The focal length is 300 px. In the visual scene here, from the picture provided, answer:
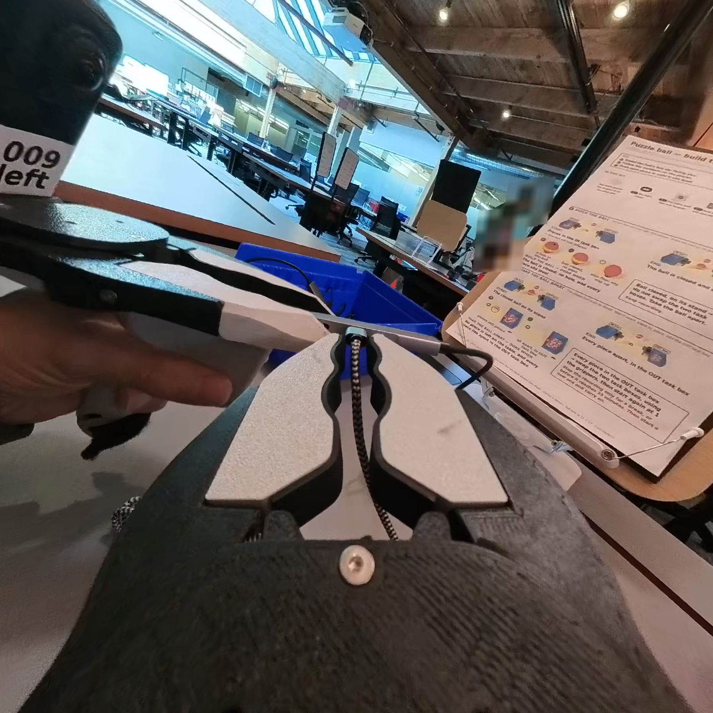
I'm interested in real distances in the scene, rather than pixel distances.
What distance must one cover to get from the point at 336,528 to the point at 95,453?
6.76 inches

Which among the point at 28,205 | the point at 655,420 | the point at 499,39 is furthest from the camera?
the point at 499,39

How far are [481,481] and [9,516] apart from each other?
0.821ft

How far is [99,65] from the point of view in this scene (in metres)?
0.12

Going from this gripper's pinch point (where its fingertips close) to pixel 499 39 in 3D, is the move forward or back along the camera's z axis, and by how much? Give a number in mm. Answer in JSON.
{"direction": "forward", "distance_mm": 3873}

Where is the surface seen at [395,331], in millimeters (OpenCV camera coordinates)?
(20, -13, 155)

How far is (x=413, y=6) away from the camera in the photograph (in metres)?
4.39

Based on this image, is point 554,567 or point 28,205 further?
point 28,205

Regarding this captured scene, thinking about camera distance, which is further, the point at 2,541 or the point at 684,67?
the point at 684,67

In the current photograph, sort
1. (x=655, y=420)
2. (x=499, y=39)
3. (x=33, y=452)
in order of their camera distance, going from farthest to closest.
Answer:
(x=499, y=39)
(x=655, y=420)
(x=33, y=452)

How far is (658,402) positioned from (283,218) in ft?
3.52

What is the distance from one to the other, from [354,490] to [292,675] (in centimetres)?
25.5

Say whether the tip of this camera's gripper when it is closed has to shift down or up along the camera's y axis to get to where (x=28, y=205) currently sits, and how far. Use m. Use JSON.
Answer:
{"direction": "up", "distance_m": 0.055}

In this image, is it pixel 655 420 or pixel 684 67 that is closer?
pixel 655 420

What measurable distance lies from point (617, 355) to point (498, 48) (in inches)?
227.26

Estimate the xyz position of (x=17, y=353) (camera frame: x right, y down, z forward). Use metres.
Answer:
(-0.136, -0.001, 0.120)

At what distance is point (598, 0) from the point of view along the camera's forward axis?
3003mm

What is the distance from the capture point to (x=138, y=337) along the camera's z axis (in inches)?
5.18

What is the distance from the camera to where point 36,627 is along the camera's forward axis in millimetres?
139

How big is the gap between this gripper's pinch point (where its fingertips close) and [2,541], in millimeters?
214

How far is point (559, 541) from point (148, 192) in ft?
2.77

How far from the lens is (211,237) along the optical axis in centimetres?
68.5

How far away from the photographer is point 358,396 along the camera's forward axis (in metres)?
0.14

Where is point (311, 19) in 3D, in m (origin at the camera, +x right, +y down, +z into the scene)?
(-0.750, -5.594, 4.971)

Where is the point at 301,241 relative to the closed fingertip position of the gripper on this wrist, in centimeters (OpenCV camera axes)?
(-15.4, -31.4, 69.6)

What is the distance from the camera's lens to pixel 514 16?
370.7 centimetres

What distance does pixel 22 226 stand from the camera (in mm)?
104
